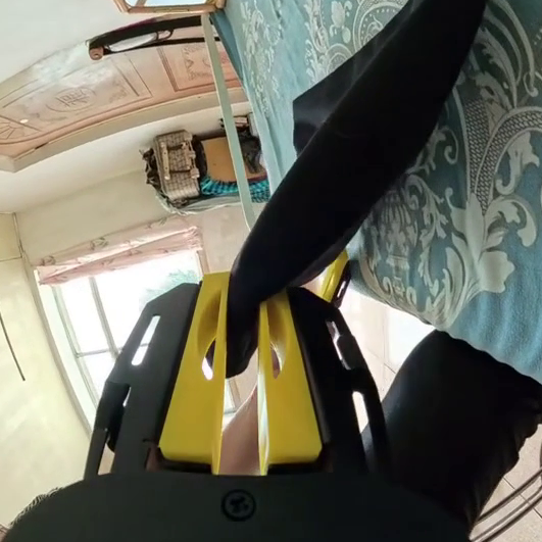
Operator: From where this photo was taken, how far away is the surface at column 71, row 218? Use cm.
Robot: Its depth is about 209.8 cm.
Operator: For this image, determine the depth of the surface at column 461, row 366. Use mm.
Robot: Somewhere near 157 mm.
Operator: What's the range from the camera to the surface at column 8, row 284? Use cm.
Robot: It's roughly 186.8 cm from the lens.
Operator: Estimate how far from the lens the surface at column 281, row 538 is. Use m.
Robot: It's roughly 0.037 m from the lens.
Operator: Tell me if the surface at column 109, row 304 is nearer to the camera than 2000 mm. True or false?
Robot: False
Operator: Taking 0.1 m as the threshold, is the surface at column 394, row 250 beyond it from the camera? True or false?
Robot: True
